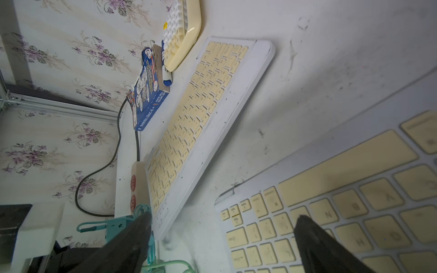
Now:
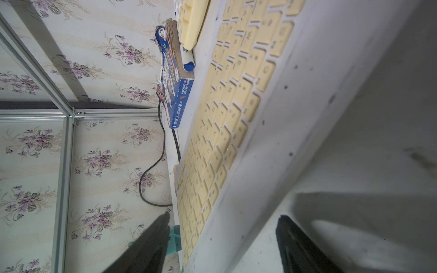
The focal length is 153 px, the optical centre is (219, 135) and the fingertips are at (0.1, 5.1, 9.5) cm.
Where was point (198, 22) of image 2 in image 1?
[181, 56]
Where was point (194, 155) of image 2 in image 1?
[168, 150]
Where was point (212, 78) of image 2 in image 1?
[190, 91]
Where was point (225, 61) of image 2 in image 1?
[200, 83]
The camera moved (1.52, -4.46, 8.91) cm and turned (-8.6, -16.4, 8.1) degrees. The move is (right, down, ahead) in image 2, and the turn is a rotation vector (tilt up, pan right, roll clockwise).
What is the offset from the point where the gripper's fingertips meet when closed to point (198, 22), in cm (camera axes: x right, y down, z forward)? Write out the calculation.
Same point in image 1: (181, 56)
Lens distortion: small, but non-square pixels can throw off triangulation
Depth by eye ~ 21.2 cm
Right of the camera ~ -3.0 cm
Down from the camera ~ -14.6 cm
From the fingertips = (right, down, depth) - fingertips = (-3.0, -14.6, 21.2) - (0.1, 5.1, 9.5) = (-3.1, -19.7, 11.7) cm
If I closed now, would that point be between the fingertips? no
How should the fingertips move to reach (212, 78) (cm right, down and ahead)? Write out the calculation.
Same point in image 1: (190, 91)
Lens distortion: small, but non-square pixels can throw off triangulation
Depth by eye ~ 14.2 cm
Right of the camera ~ -0.7 cm
Down from the camera ~ -5.0 cm
From the fingertips = (right, down, depth) - fingertips = (-0.7, -5.0, 14.2) - (0.1, 5.1, 9.5) = (-0.8, -10.1, 4.7) cm
If I closed now, would that point be between the fingertips? no
